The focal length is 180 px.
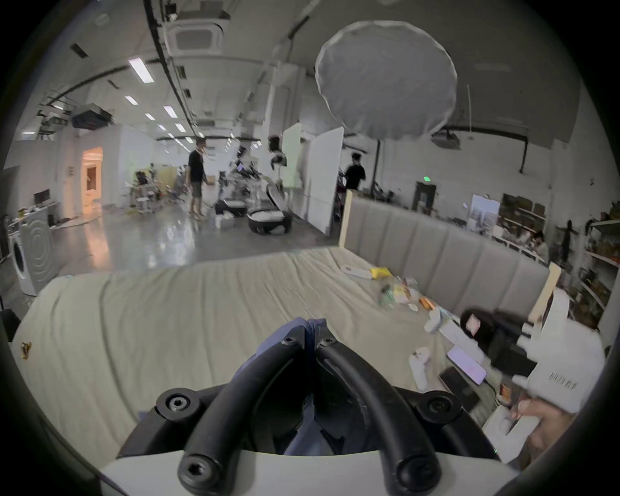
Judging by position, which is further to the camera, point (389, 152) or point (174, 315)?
point (389, 152)

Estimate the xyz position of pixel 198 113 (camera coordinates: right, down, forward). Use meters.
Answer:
(-4.345, -5.285, 5.011)

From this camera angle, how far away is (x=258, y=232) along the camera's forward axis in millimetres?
2743

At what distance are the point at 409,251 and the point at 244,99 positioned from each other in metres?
8.048

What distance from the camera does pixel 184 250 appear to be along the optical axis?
6.700ft

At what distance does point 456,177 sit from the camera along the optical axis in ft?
16.610

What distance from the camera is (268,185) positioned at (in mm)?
2657

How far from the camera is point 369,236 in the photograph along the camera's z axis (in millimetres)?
997

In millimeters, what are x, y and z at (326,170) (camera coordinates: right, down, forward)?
(274, -1280, 2830)

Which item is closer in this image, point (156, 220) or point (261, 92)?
point (156, 220)

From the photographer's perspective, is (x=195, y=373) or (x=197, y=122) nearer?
(x=195, y=373)

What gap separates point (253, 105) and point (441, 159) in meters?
7.450

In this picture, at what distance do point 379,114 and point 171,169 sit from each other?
6695 millimetres

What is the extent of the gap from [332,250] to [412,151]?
26.467ft

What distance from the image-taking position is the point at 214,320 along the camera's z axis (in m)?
0.489

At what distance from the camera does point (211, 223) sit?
3224 millimetres

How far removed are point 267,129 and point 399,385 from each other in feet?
21.267

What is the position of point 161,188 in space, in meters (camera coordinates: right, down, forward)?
(-4.968, -2.019, 4.610)

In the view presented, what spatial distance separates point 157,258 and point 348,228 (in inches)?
87.61

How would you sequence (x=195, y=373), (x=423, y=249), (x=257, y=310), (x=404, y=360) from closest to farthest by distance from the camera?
(x=195, y=373), (x=404, y=360), (x=257, y=310), (x=423, y=249)

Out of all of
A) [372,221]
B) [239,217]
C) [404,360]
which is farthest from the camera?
[239,217]

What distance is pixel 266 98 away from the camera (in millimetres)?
5099

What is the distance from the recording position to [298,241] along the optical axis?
273.8cm
